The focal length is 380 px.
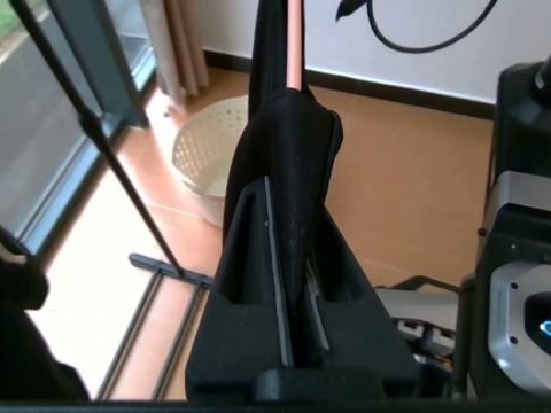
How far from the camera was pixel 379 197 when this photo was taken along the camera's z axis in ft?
4.720

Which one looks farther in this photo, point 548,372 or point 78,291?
point 78,291

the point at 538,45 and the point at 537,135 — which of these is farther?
the point at 538,45

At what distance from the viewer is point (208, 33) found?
1.579 m

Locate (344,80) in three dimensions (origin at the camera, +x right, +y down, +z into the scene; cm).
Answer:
(30.1, -55.4, 165.9)

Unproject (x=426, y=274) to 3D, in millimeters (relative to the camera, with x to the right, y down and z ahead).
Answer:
(506, 230, 1290)

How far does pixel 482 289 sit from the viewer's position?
45.7 centimetres

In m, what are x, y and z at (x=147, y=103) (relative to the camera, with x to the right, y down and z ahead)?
(-0.592, -0.475, 1.680)

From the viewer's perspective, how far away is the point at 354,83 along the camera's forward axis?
1654mm

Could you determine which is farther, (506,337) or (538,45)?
(538,45)

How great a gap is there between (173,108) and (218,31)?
0.385m

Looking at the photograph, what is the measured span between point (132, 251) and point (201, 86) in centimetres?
82.8

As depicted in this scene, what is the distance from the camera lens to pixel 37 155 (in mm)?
1283

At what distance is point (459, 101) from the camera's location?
1572 millimetres

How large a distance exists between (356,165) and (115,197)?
3.164 ft

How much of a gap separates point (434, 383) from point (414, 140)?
96.1 centimetres

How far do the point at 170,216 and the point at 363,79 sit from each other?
100.0 cm

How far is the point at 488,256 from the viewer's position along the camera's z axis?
47.0 cm

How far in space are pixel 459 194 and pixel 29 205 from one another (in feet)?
5.254

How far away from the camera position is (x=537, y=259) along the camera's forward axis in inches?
18.15

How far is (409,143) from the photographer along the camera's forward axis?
155.8 cm
